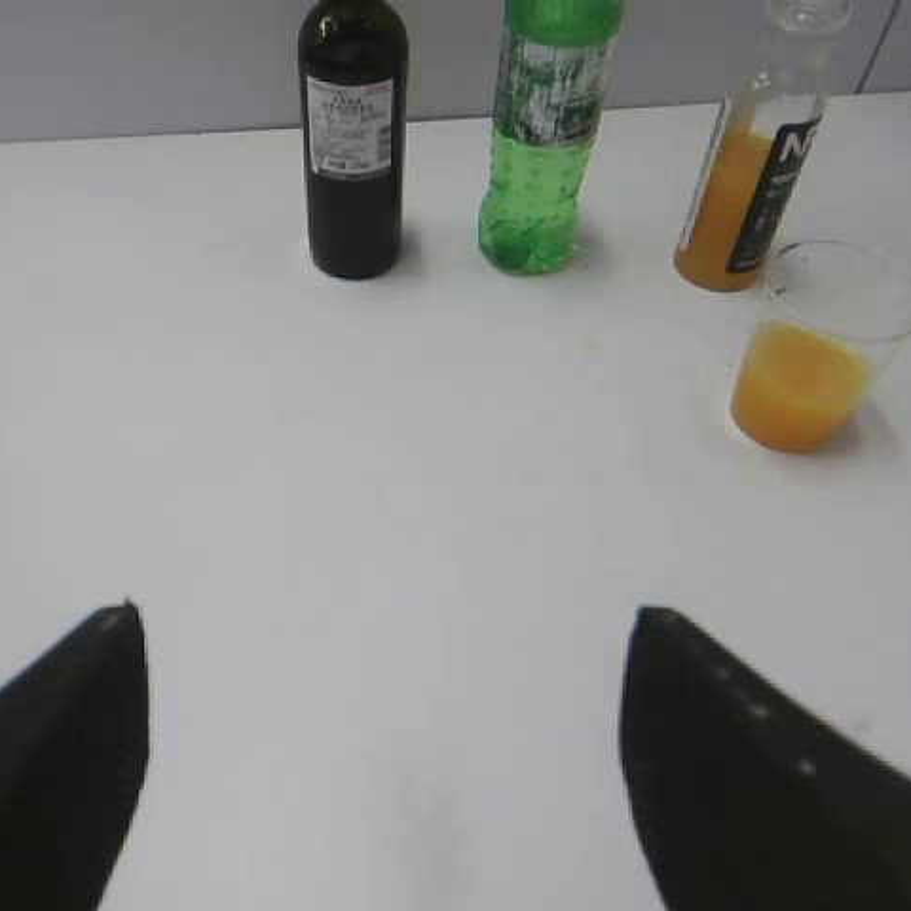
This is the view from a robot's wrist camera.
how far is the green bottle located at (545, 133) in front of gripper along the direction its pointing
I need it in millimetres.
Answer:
433 mm
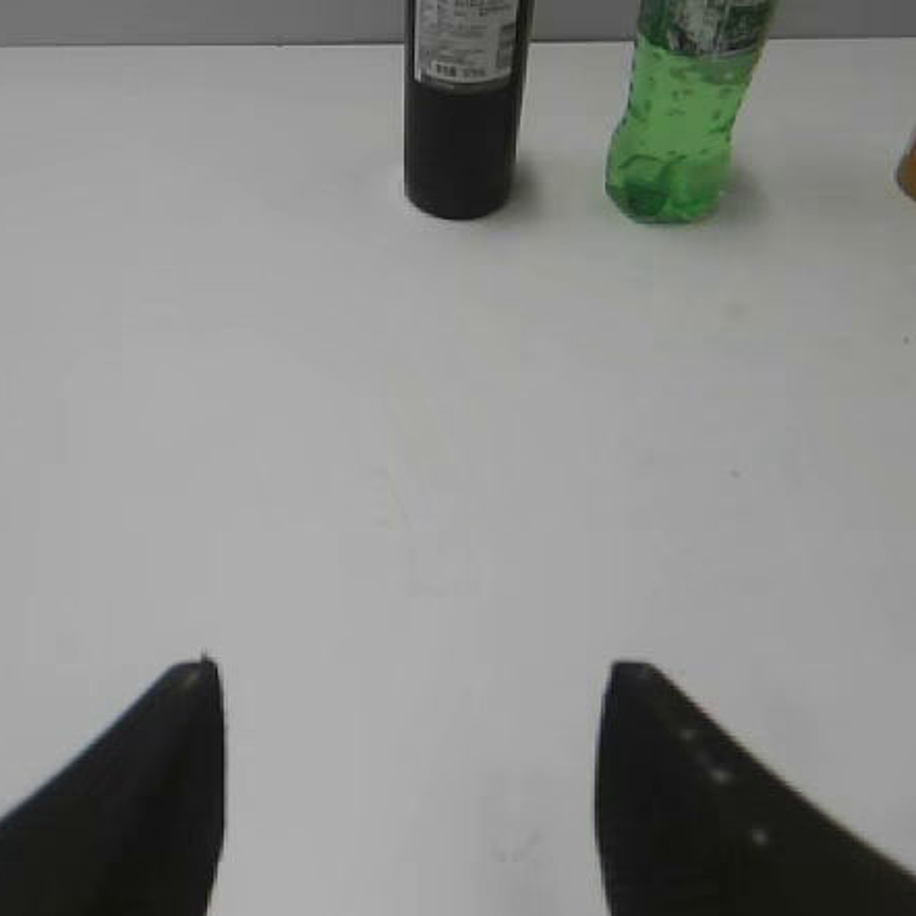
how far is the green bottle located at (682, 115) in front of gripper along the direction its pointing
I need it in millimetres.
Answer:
418 mm
